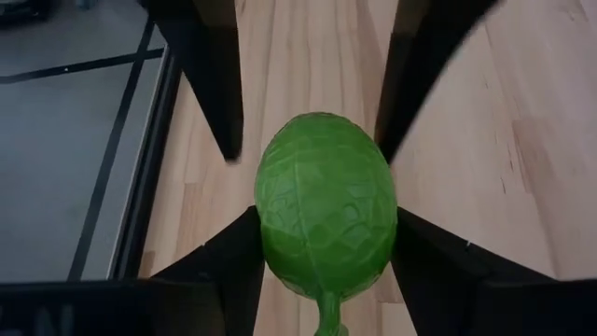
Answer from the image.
What depth does the camera see the short stalk at (326, 322) at? Reply in plain English.
=> Somewhere near 74 mm.
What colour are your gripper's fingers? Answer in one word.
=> Black
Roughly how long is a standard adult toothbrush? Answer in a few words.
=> About 19 centimetres
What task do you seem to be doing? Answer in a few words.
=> Grasping a rounded green object
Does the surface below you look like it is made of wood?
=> Yes, it does
From this vantage point, how far off is the spot at (149, 182)? Reply in plain English.
=> 351 mm.
Estimate the camera's range to the spot at (576, 217). Reply in plain English.
=> Approximately 244 mm.
